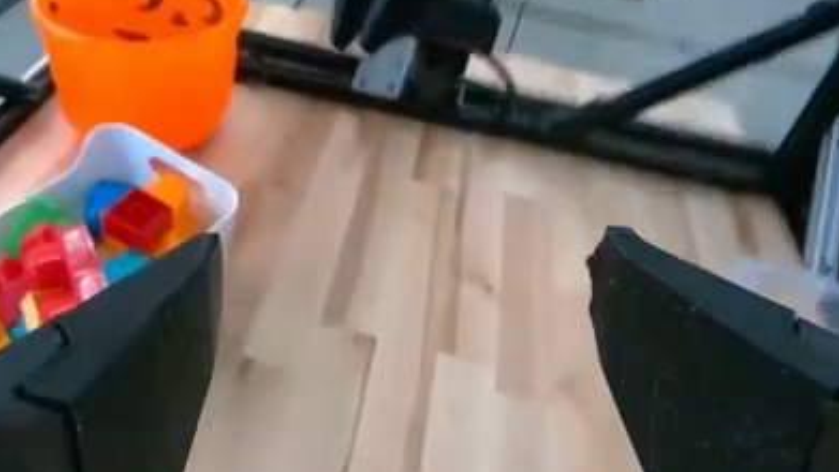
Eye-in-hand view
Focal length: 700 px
The lateral shift required before the jaws line up with the red block located at column 136, row 219 is 5.6 inches to the left.
The forward distance from the fingertips along the gripper's axis to the red block located at column 136, row 219 is 12.0 inches.
